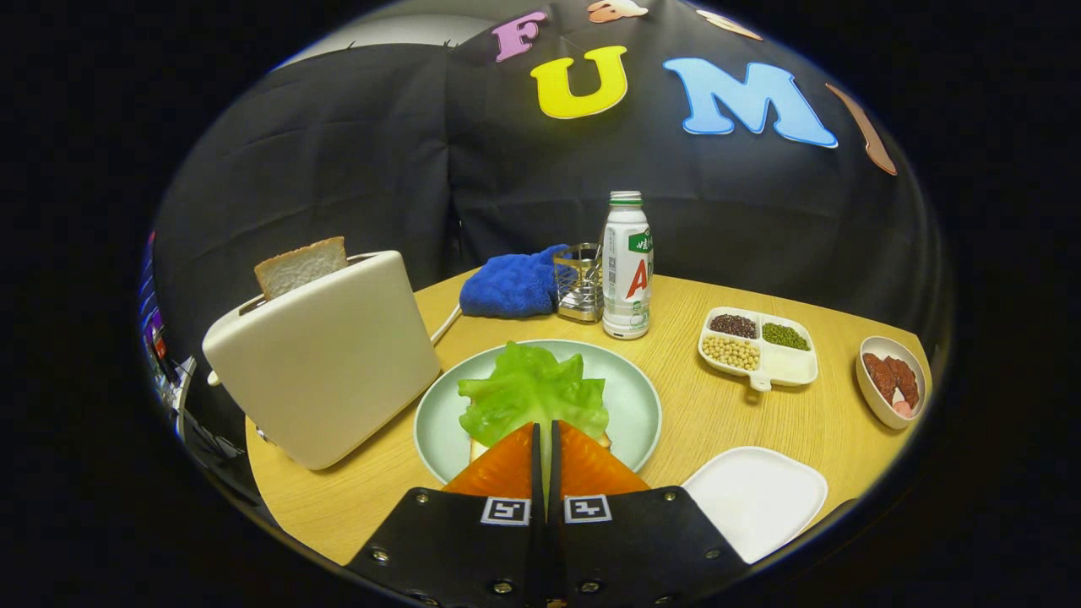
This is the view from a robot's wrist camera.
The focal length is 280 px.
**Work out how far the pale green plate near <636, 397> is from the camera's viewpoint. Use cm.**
About 22.3 centimetres

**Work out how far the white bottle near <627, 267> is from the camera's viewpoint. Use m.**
About 0.312 metres

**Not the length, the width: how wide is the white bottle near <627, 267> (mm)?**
About 63 millimetres

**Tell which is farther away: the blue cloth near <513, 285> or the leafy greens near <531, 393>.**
The blue cloth

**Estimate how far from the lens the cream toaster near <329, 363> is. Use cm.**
About 16.0 centimetres

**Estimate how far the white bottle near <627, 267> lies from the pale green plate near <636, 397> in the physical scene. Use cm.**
About 17.2 centimetres

